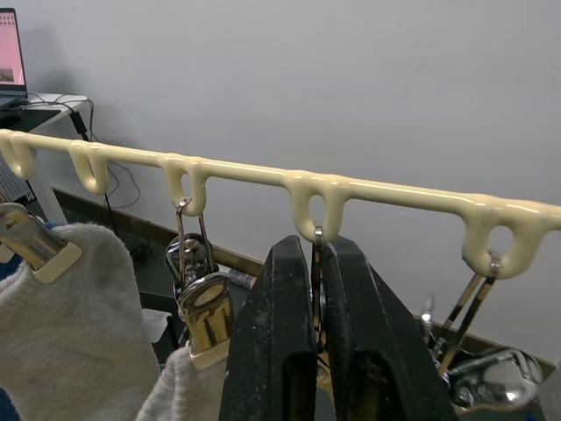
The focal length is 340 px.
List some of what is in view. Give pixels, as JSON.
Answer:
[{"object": "free clip", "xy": [317, 289]}]

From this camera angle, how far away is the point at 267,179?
0.10 m

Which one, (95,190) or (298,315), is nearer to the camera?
(298,315)

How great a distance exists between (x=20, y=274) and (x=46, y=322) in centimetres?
2.7

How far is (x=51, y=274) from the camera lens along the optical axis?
14.5cm

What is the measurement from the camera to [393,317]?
0.07m

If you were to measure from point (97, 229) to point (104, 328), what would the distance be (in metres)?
0.05

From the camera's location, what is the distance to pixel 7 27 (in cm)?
93.7

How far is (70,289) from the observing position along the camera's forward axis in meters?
0.15

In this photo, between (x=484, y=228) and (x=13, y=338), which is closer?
(x=484, y=228)

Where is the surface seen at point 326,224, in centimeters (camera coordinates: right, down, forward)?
(1.2, 0.4, 9.3)

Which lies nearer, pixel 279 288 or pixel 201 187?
pixel 279 288

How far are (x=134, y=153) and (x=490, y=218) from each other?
10.6cm

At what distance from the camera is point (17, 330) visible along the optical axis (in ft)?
0.48

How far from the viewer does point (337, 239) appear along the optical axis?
0.289ft

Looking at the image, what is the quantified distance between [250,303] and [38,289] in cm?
12.2

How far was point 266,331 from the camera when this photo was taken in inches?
2.49

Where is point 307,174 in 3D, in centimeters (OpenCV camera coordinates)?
(0.7, -0.9, 9.5)
